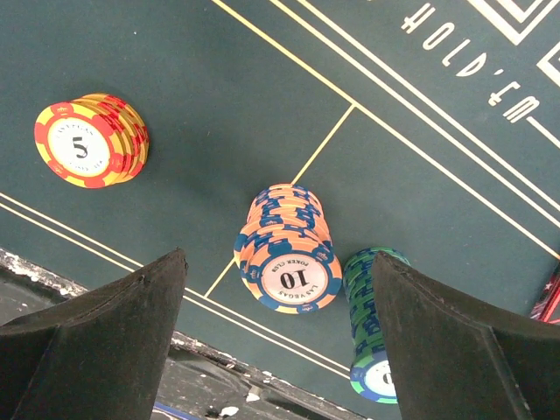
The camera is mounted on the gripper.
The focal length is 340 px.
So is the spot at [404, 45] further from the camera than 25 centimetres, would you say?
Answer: no
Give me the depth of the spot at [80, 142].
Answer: 15.1 centimetres
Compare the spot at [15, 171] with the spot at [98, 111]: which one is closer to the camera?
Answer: the spot at [98, 111]
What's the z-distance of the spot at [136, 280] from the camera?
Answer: 10.6 centimetres
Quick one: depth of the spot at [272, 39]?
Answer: 14.4 centimetres
